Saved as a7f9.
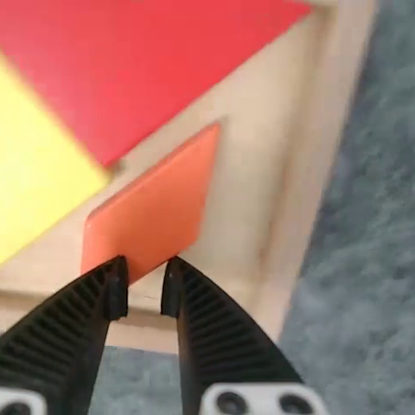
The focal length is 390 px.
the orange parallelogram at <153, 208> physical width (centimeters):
2.7
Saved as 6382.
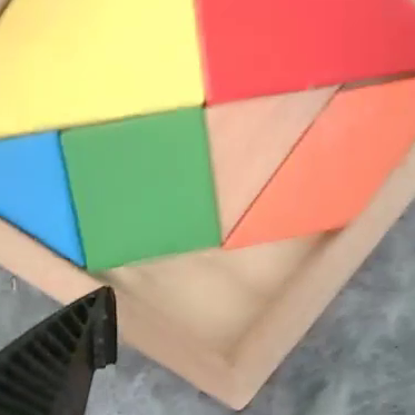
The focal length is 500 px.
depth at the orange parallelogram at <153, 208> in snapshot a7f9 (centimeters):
11.7
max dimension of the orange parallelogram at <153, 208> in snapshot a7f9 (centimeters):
5.4
